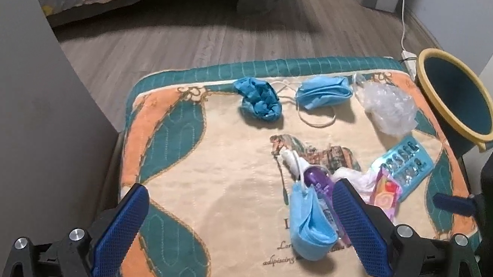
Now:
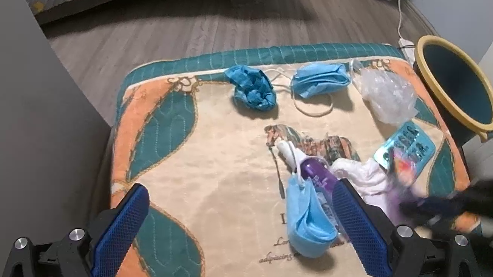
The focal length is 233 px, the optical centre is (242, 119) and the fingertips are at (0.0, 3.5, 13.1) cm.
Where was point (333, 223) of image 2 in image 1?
[334, 227]
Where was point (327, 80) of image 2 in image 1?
[330, 92]
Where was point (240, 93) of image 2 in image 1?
[247, 104]
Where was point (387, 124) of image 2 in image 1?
[388, 135]
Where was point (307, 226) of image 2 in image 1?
[309, 230]
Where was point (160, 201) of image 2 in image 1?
[168, 205]
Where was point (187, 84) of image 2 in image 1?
[196, 94]
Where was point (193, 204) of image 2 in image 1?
[201, 208]
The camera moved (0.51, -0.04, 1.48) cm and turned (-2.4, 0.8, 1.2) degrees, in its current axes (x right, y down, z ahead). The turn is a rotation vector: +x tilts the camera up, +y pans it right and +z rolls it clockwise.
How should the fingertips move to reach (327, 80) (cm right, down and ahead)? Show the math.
In image 1: (330, 92)
Lens distortion: small
With the camera's turn undone = (330, 92) rotated by (2.4, -0.8, -1.2) degrees = (326, 80)
Disparity in x = 326 - 327 = -1 px, too small to triangulate
Depth by eye ~ 30.2 cm
Right of the camera ~ 11.7 cm
Down from the camera ~ -5.4 cm
From the fingertips = (right, down, depth) - fingertips = (11.7, -5.4, 30.2) - (0.0, 3.5, 13.1) = (11.7, -8.9, 17.1) cm
Between the fingers? no
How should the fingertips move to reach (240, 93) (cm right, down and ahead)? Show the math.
In image 1: (247, 104)
Lens distortion: small
With the camera's turn undone = (247, 104) rotated by (2.4, -0.8, -1.2) degrees = (243, 94)
Disparity in x = 243 - 240 = 3 px, too small to triangulate
Depth by eye ~ 29.9 cm
Right of the camera = (x - centre x) * depth / focal length = (240 - 242) * 29.9 / 233 = -0.3 cm
Down from the camera = (y - centre y) * depth / focal length = (93 - 119) * 29.9 / 233 = -3.3 cm
From the fingertips = (right, down, depth) - fingertips = (-0.3, -3.3, 29.9) - (0.0, 3.5, 13.1) = (-0.3, -6.8, 16.8) cm
Between the fingers? no
